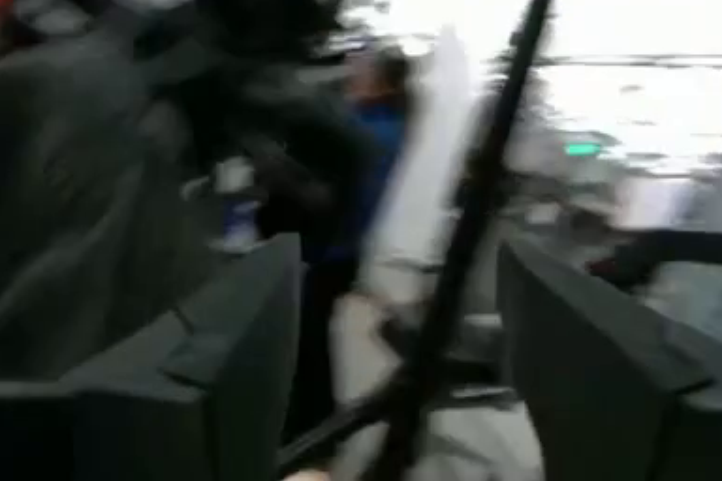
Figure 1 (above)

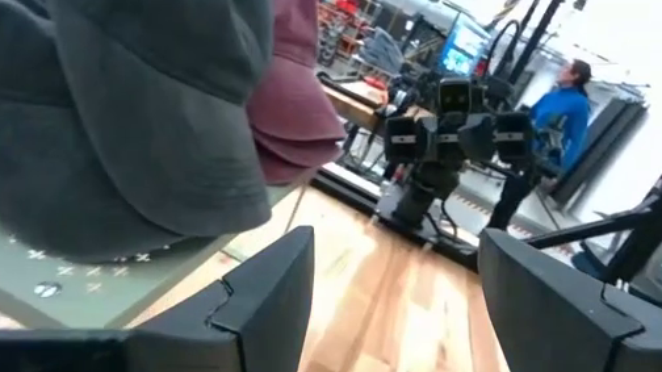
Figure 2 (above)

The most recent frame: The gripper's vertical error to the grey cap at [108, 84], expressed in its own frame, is 0.029 m up.
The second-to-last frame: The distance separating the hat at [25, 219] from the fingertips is 0.129 m.
